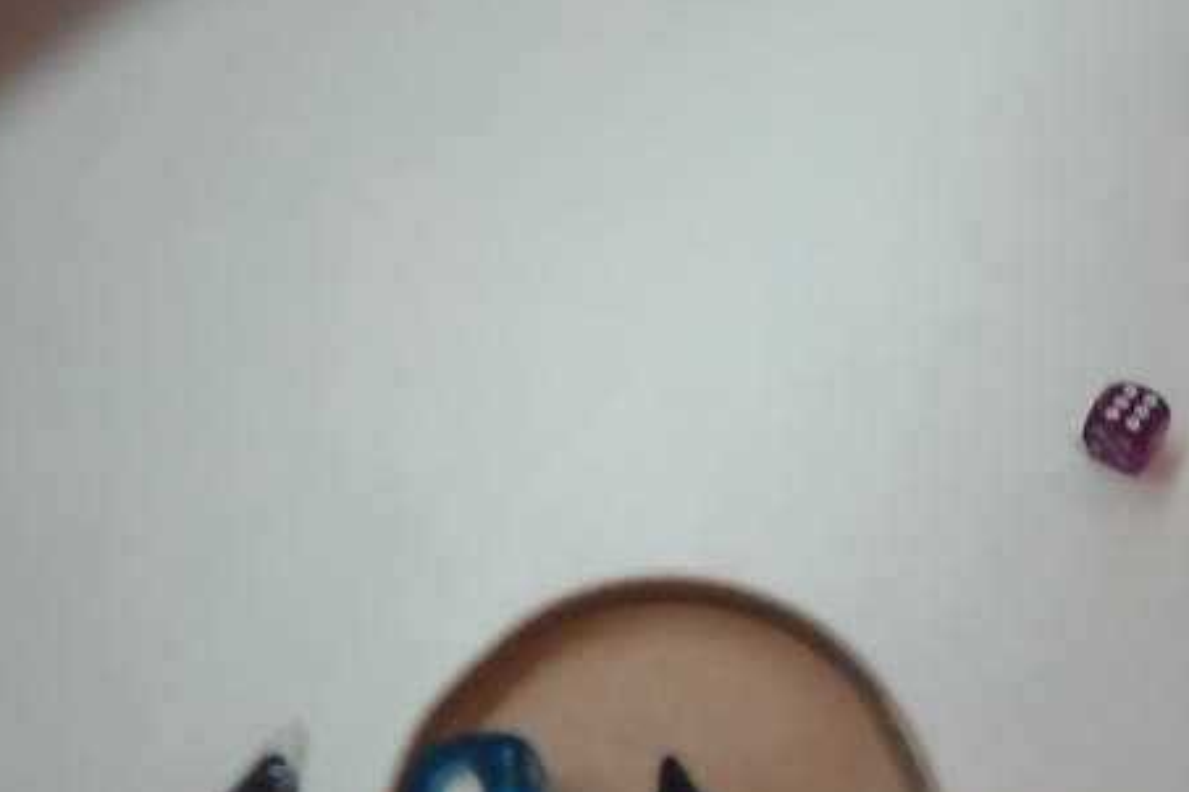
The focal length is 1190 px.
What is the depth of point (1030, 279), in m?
0.265
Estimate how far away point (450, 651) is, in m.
0.230
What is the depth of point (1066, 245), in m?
0.270
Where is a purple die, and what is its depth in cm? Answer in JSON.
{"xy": [1124, 428], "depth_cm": 22.2}
